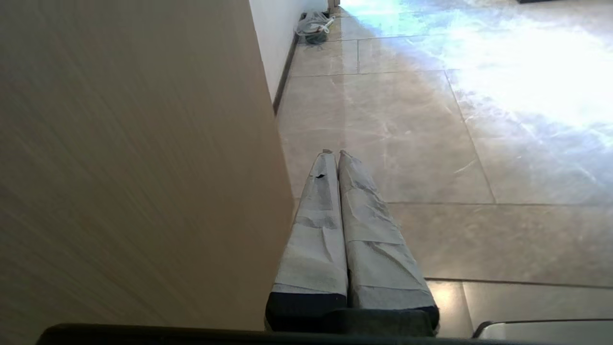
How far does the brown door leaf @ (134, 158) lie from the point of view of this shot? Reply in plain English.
The distance from the camera to the brown door leaf @ (134, 158) is 22.1 cm.
